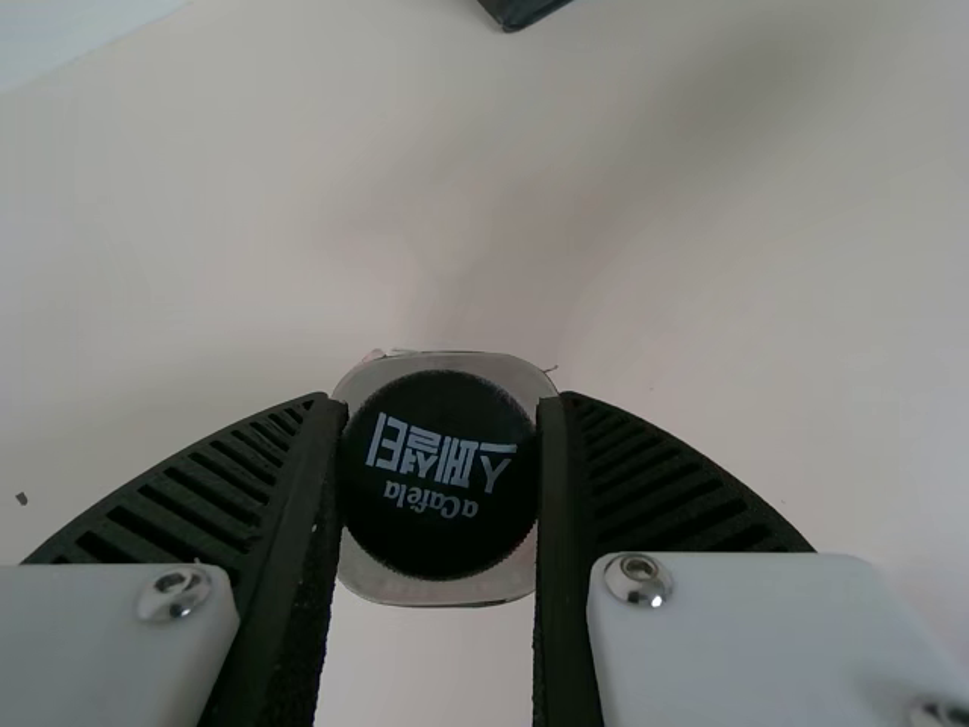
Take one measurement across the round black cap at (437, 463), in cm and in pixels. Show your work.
True size ≈ 3.8 cm
Edges: (437, 371), (437, 579)
Apparent size = 579 - 371 = 208 px
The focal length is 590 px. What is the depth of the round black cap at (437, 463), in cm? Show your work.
Distance = focal length * true size / apparent size = 590 * 3.8 / 208 = 10.8 cm
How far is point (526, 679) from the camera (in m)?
0.267
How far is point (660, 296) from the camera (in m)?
0.319
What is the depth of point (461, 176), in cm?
33.6
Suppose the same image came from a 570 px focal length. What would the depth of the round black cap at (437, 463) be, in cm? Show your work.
Distance = focal length * true size / apparent size = 570 * 3.8 / 208 = 10.4 cm
